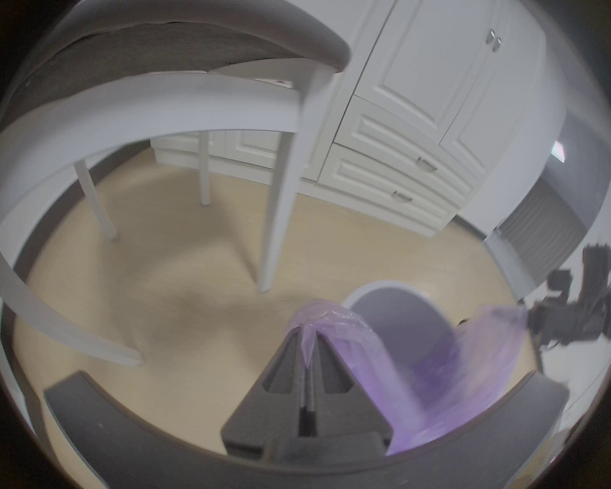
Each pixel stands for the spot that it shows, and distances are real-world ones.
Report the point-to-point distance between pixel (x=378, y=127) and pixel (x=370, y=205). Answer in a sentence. The vector from pixel (x=378, y=127) to pixel (x=370, y=205) has a length of 35.9 centimeters.
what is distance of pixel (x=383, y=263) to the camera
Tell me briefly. The distance from the camera to pixel (x=383, y=263) is 58.7 centimeters.
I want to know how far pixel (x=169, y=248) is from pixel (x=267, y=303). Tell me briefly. Between pixel (x=169, y=248) and pixel (x=267, y=303), the distance is 31.0 centimeters.
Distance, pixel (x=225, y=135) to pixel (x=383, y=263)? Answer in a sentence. Measured in 3D, the distance from pixel (x=225, y=135) to pixel (x=383, y=263) is 78.0 centimeters.
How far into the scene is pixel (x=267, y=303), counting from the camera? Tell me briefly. The depth at pixel (x=267, y=303) is 37.2 centimeters.
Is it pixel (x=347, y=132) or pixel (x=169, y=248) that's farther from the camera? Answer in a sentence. From the camera's viewpoint, the farther of pixel (x=347, y=132) and pixel (x=169, y=248) is pixel (x=347, y=132).
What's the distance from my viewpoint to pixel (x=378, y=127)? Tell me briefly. The z-distance from the camera to pixel (x=378, y=127) is 47.7 centimeters.
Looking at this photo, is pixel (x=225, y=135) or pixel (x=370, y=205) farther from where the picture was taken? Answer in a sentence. Of pixel (x=225, y=135) and pixel (x=370, y=205), the more remote from the camera is pixel (x=370, y=205).
